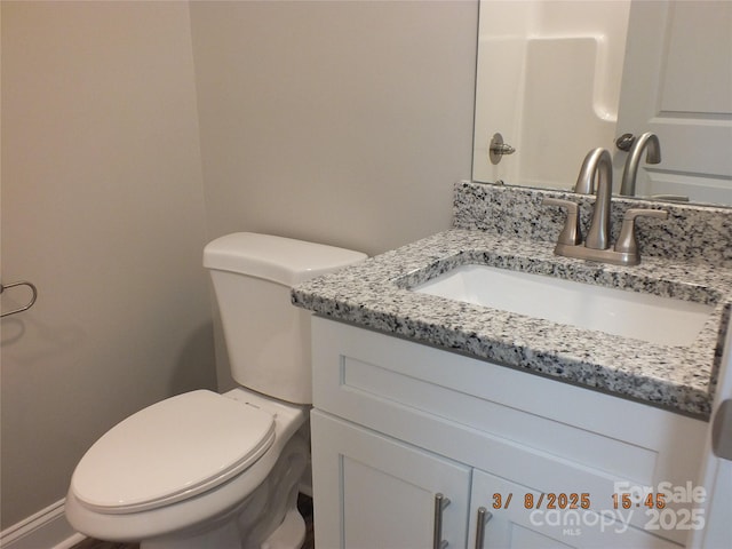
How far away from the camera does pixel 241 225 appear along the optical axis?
1.82 metres

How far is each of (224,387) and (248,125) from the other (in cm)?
91

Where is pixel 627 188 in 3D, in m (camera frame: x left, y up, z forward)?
(-0.51, 0.17, 1.18)

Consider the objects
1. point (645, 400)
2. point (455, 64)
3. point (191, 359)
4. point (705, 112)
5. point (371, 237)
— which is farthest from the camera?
point (191, 359)

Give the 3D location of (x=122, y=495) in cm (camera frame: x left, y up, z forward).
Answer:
(48, -44, 119)

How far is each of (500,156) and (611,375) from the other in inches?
27.9

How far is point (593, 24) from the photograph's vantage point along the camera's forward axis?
117 centimetres

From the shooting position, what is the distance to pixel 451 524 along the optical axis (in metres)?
0.96

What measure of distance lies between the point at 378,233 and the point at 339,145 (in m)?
0.25

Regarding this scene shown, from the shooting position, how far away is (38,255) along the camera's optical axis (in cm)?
149

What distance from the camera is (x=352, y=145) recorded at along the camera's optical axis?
151 cm

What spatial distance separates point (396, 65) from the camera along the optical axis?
4.54 feet

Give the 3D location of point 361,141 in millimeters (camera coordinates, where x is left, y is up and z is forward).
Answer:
(10, 330, 1489)

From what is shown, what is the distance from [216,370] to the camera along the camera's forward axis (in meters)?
2.05

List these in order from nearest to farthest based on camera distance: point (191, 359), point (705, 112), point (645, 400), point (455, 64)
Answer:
point (645, 400)
point (705, 112)
point (455, 64)
point (191, 359)

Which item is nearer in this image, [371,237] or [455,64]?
[455,64]

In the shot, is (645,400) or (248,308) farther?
(248,308)

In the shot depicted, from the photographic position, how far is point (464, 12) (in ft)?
4.15

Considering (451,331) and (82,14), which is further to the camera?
(82,14)

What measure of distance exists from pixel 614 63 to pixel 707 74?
0.16 m

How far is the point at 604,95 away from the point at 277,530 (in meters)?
1.37

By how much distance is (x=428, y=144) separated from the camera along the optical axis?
4.56ft

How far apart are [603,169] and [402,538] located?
0.76 meters
